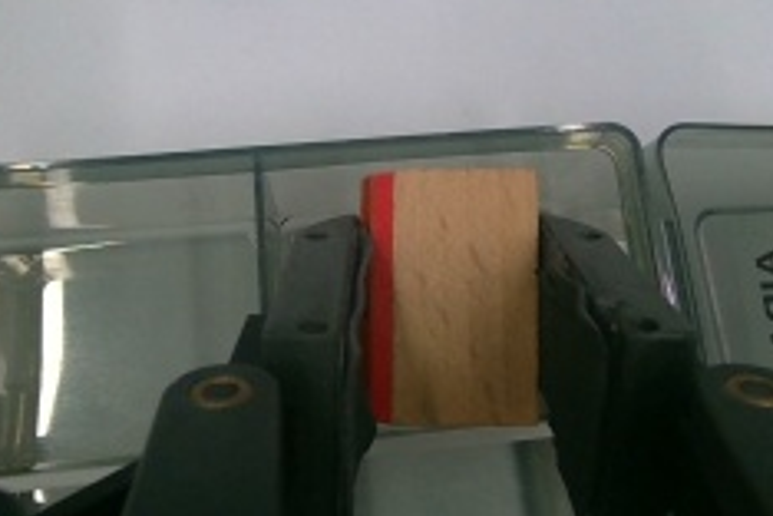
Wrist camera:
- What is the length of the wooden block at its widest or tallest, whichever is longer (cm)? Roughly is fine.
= 3
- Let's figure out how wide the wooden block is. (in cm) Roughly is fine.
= 2
